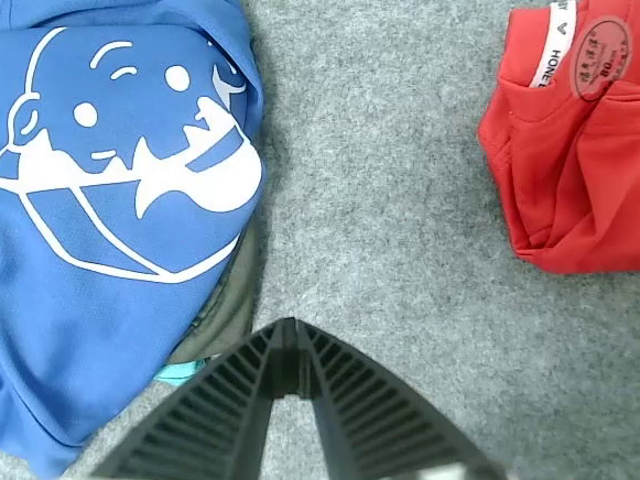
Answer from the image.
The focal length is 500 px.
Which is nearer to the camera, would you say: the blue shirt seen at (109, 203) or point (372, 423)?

Point (372, 423), by the look of it.

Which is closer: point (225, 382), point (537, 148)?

Point (225, 382), it seems.

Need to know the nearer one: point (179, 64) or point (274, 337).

I'd say point (274, 337).

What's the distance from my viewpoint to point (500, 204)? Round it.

24 cm or so.

